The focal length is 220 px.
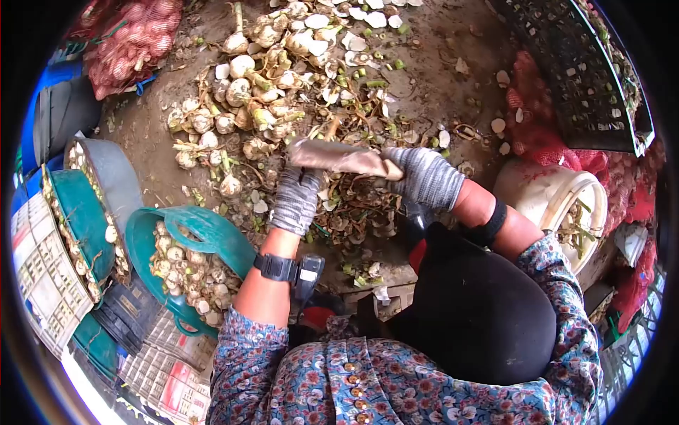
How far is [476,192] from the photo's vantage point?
263 millimetres

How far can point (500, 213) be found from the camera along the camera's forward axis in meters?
0.246

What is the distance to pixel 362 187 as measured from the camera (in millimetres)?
436

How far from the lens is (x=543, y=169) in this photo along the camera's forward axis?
11.82 inches

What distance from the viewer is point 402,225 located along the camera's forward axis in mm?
500

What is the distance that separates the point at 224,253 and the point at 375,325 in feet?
1.078

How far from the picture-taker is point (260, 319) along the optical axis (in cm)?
27.0

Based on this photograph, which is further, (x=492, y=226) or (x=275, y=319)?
(x=275, y=319)

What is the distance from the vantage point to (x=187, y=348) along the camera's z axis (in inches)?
25.96

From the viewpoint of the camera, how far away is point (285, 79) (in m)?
0.346

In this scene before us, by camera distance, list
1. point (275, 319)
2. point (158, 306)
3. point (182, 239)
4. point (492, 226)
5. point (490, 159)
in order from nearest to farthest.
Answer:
point (492, 226) < point (275, 319) < point (182, 239) < point (490, 159) < point (158, 306)

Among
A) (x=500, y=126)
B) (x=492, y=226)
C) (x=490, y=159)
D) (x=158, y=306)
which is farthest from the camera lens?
(x=158, y=306)

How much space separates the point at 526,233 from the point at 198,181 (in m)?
0.735

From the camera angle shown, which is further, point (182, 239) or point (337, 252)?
point (337, 252)

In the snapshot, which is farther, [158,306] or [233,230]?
[158,306]

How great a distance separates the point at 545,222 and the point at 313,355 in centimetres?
42.2

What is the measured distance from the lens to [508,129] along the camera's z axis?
1.221 feet

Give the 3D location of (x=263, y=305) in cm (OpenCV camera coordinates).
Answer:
(-11.1, 12.6, 27.8)

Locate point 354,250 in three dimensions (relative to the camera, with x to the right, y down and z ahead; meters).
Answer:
(0.036, 0.089, 0.569)

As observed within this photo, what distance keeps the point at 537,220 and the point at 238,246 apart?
649 millimetres

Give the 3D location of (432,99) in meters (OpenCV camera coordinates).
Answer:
(0.197, -0.251, 0.389)

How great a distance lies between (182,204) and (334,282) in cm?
53.9

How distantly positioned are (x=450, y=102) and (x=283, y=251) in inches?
17.72
